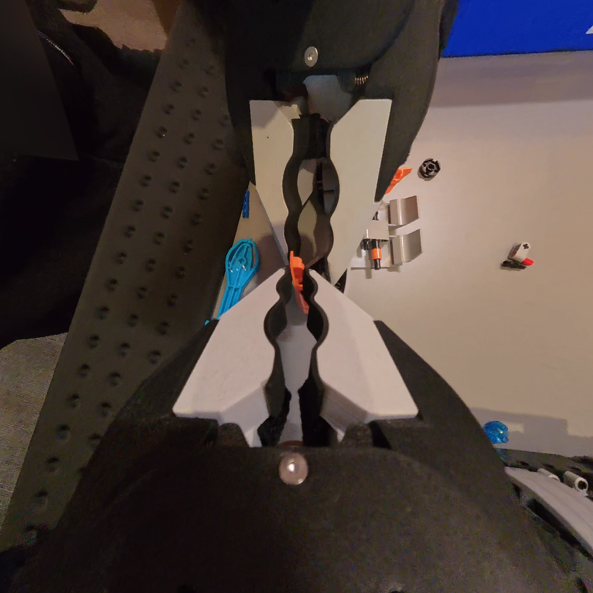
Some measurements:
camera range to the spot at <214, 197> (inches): 7.8
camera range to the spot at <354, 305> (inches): 4.0
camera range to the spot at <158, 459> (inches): 2.1
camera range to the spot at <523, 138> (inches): 8.7
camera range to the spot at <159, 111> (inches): 8.1
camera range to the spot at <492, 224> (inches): 8.3
